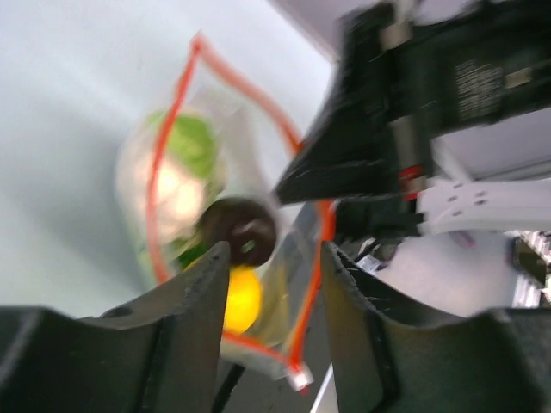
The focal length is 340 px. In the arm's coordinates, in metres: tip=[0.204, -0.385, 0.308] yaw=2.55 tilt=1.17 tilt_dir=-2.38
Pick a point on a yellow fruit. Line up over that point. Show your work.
Yellow fruit: pixel (244, 305)
Going straight down, the gripper lands at: (163, 275)
Gap right in the picture ≈ 0.047 m
Gap up in the picture ≈ -0.030 m
Picture right, in the arm's axes = (cos(yaw), sin(yaw)) = (cos(2.55), sin(2.55)) = (-0.830, 0.558)
Picture up, in the arm's axes = (-sin(yaw), cos(yaw)) = (-0.558, -0.830)
Move = gap right × picture right + gap up × picture up = 0.047 × (-0.830, 0.558) + (-0.030) × (-0.558, -0.830) = (-0.022, 0.051) m
New position = tip + move = (0.204, -0.385) + (-0.022, 0.051) = (0.182, -0.334) m
Distance to move = √((-0.022)² + 0.051²) = 0.056 m
Lined up before the move (within 0.02 m)? 0.056 ≥ 0.02, so no
